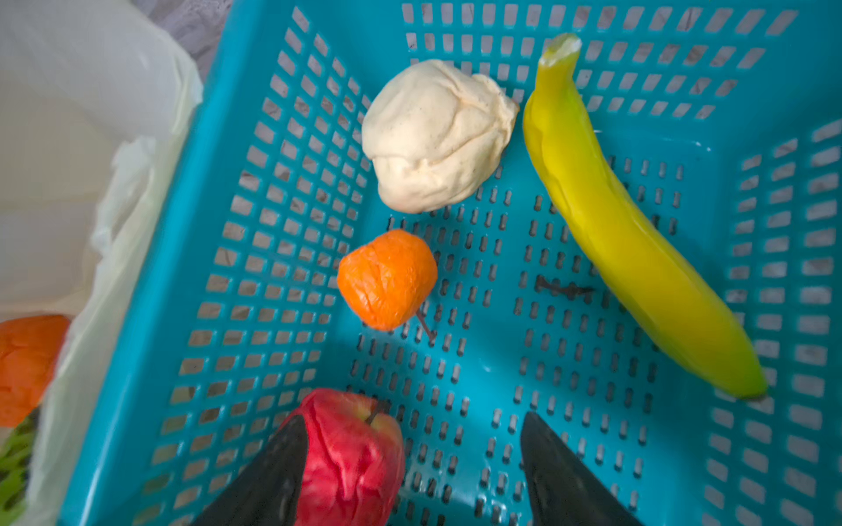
> Moving the teal perforated basket seen at (711, 81) toward the small orange seen at (387, 278): is that a move to the left or to the right in this view?
left
> Compared with the yellow banana, which side is the small orange seen at (387, 278) on in the image, left or right?
left
> Toward the small orange seen at (387, 278), does the teal perforated basket seen at (711, 81) need to move up or down in the image?
down
> To decrease the distance from the yellow banana, which vertical direction in the image should the gripper take?
up
